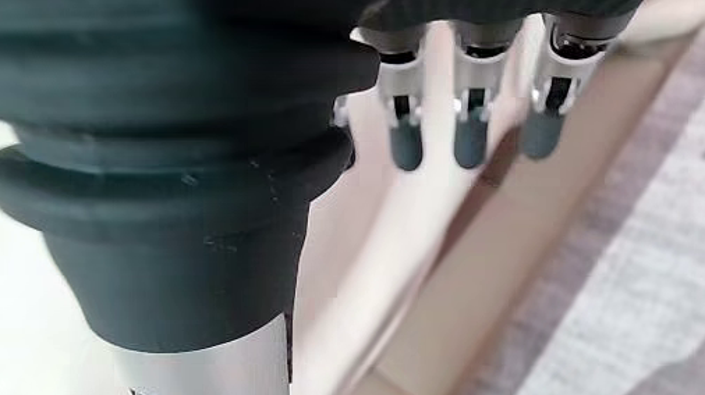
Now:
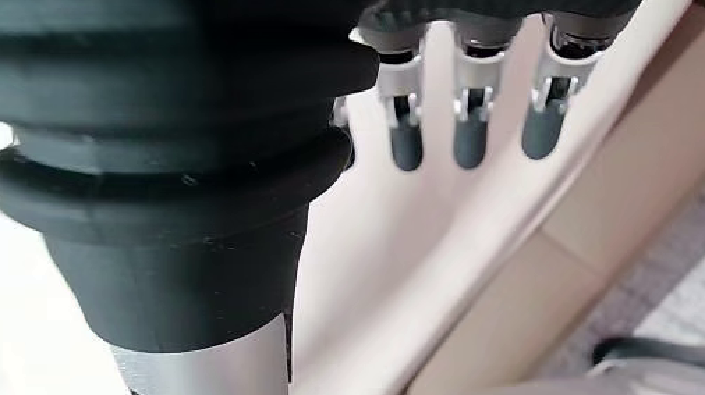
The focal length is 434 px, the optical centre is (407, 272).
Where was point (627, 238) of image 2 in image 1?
[445, 371]
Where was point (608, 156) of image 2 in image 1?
[421, 298]
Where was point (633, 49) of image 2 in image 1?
[425, 215]
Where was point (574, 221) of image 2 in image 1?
[398, 358]
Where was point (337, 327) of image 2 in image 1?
out of view
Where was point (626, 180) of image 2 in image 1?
[438, 319]
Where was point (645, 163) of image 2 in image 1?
[452, 304]
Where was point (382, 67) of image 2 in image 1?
on the gripper
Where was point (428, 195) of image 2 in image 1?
hidden
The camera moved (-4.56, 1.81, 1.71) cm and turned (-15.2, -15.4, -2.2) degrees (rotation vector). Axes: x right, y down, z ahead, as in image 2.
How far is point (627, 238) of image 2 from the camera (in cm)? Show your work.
Match in image 1: (445, 371)
Lens distortion: small
Without the rotation = (445, 371) rotated by (15.2, 15.4, 2.2) degrees = (565, 260)
Parallax in x = 565 − 627 = -62 px
Pixels from centre = 565 − 407 = 158 px
Depth = (focal length × move right − pixels from centre × move ahead) / parallax = (434 × (-4.56) − 158 × 1.71) / (-62) = (-1979.04 − 270.18) / (-62) = -2249.22 / (-62) = 36.3 cm
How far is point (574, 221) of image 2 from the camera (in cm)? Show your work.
Match in image 1: (398, 358)
Lens distortion: small
Without the rotation = (398, 358) rotated by (15.2, 15.4, 2.2) degrees = (516, 244)
Parallax in x = 516 − 574 = -58 px
Pixels from centre = 516 − 407 = 109 px
Depth = (focal length × move right − pixels from centre × move ahead) / parallax = (434 × (-4.56) − 109 × 1.71) / (-58) = (-1979.04 − 186.39) / (-58) = -2165.43 / (-58) = 37.3 cm
